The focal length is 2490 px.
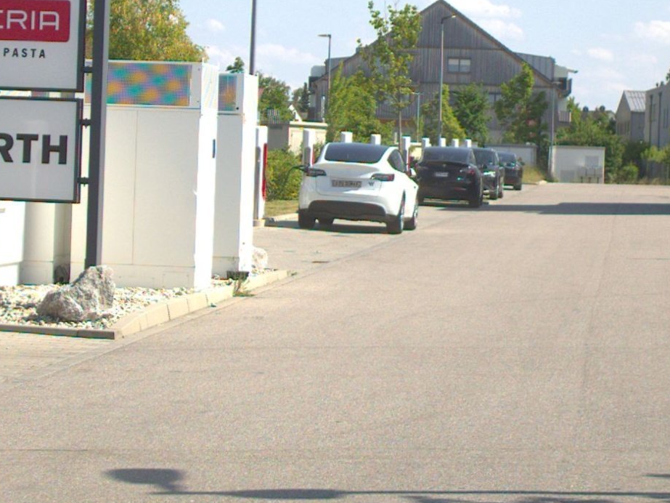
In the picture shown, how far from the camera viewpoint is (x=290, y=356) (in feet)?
60.0

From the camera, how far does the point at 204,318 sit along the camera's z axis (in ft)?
73.0

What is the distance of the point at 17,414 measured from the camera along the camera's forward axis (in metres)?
14.2

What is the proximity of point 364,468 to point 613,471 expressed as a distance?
1.19 meters

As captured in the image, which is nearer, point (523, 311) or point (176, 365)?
point (176, 365)

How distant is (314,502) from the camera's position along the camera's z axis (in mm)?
10784

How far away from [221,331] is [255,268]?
259 inches

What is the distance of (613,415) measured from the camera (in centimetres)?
1467

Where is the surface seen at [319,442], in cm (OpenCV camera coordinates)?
(-9, 100, 1316)

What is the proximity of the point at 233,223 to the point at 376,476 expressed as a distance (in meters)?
13.6

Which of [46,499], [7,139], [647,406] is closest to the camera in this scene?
[46,499]

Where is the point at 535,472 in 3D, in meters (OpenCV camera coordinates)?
(0.95, 1.04, 11.93)

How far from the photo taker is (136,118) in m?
24.5

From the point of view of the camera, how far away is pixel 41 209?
24257 millimetres

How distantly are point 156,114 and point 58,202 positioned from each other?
4.31 feet

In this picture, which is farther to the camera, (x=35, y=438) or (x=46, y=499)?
(x=35, y=438)

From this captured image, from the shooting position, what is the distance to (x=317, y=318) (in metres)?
22.2

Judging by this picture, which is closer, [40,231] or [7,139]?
[7,139]

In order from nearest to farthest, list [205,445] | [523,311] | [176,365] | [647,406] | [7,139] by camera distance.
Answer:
[205,445], [647,406], [176,365], [7,139], [523,311]

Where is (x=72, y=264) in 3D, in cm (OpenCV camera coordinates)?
(-260, 12, 2457)

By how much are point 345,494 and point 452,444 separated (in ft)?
6.23

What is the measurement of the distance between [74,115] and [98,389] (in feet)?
19.6

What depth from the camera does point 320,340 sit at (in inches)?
776
